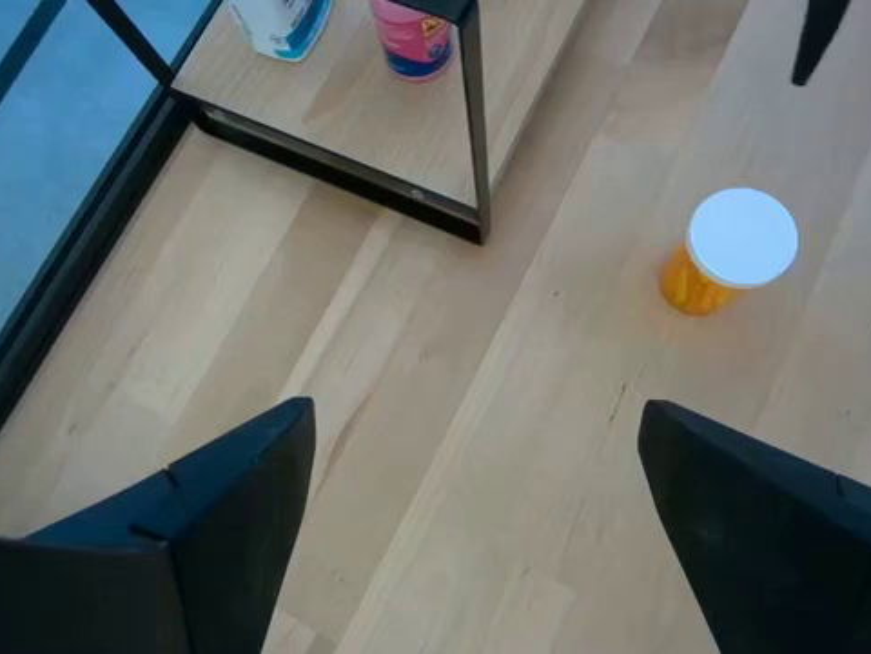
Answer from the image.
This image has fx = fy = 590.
- Nudge the pink bottle at (411, 33) a little leftward in the picture: are the white cap at (741, 233) and the pink bottle at (411, 33) then closer together or further apart?
- further apart
- If you rotated this photo by 180 degrees, would the pink bottle at (411, 33) be the higher of the two, compared with the white cap at (741, 233)?
- no
- A scan reads the image's pixels row by row starting from the top. Which does it reach first, the white cap at (741, 233) or the pink bottle at (411, 33)?
- the pink bottle
- A tight bounding box around the pink bottle at (411, 33) must grow to also include the white cap at (741, 233). Which side edge has to be pushed outward, the left or right one?
- right
